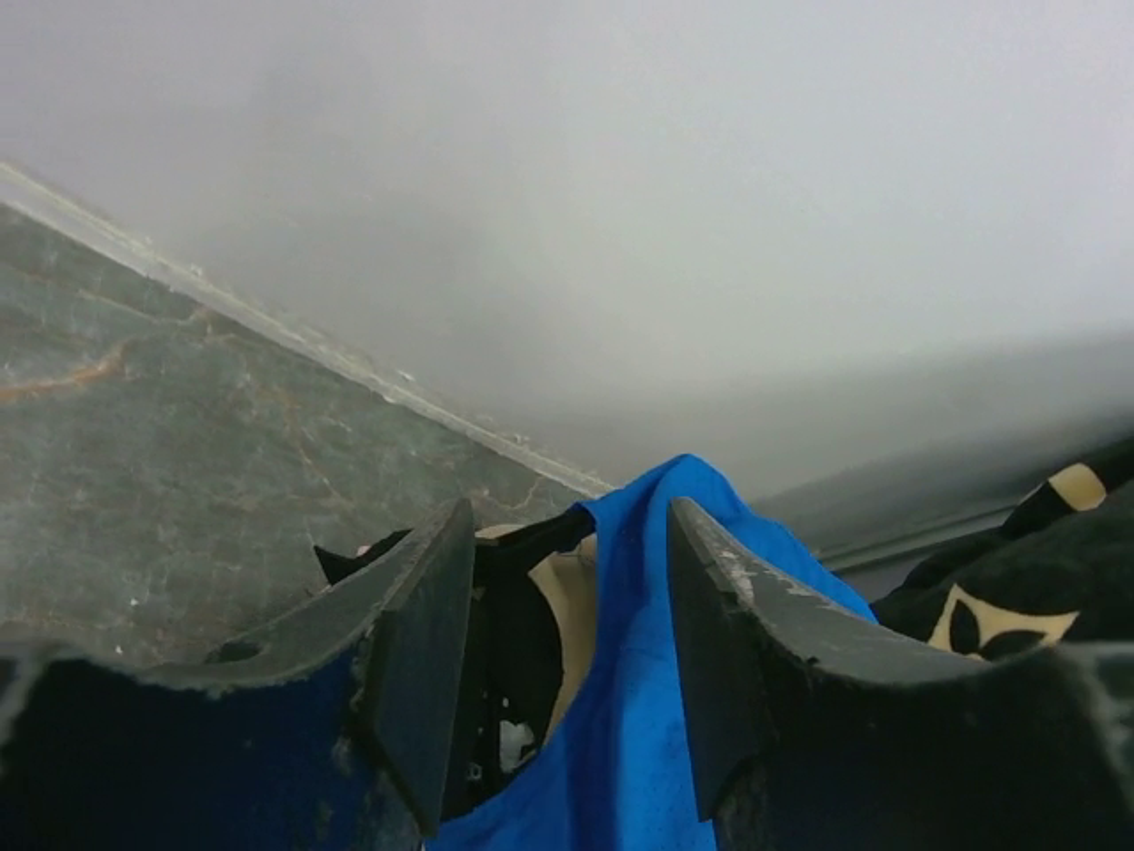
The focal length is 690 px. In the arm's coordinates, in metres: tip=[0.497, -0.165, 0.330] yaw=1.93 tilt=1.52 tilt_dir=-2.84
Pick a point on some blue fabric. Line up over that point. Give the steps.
Blue fabric: pixel (608, 784)
Going straight down, the gripper lands at: (90, 735)
Error right in the picture ≈ 0.052 m
Error up in the picture ≈ -0.044 m
Picture right, in the arm's axes = (cos(yaw), sin(yaw)) = (cos(1.93), sin(1.93)) = (-0.352, 0.936)
Picture up, in the arm's axes = (-sin(yaw), cos(yaw)) = (-0.936, -0.352)
Move = error right · picture right + error up · picture up = 0.052 · (-0.352, 0.936) + (-0.044) · (-0.936, -0.352) = (0.023, 0.064) m
Goal = tip + move = (0.497, -0.165) + (0.023, 0.064) = (0.520, -0.101) m
Length of the move = √(0.023² + 0.064²) = 0.068 m
Lined up before the move (within 0.02 m)? 0.068 ≥ 0.02, so no
